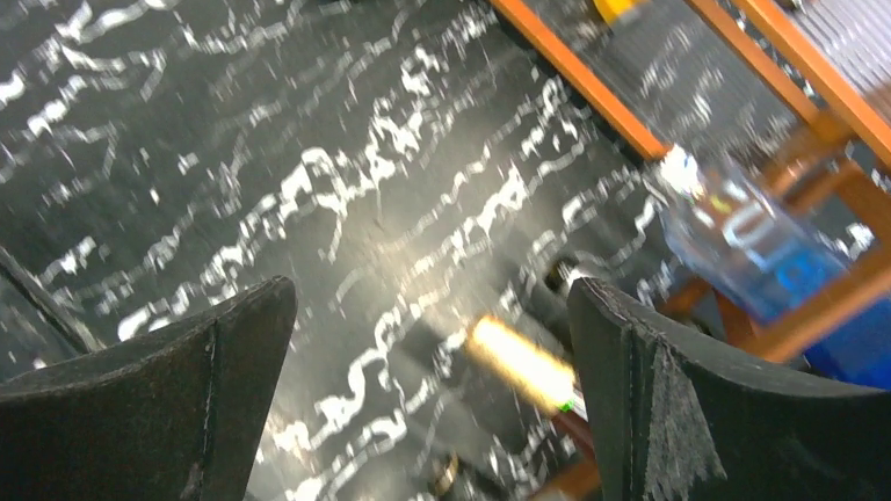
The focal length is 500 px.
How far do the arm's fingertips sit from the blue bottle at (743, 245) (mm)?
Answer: 231
